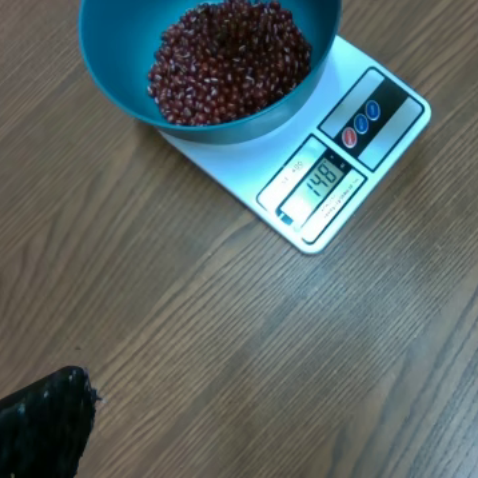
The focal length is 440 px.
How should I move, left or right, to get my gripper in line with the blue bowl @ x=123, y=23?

Going by the photo, left.

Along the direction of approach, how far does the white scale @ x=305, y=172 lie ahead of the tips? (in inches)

9.6in forward.

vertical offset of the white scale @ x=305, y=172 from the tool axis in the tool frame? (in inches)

Move the gripper 1.1in down.

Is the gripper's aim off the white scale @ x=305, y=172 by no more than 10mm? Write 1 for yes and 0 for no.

0

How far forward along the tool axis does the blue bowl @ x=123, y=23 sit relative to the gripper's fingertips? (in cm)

26.6cm more.

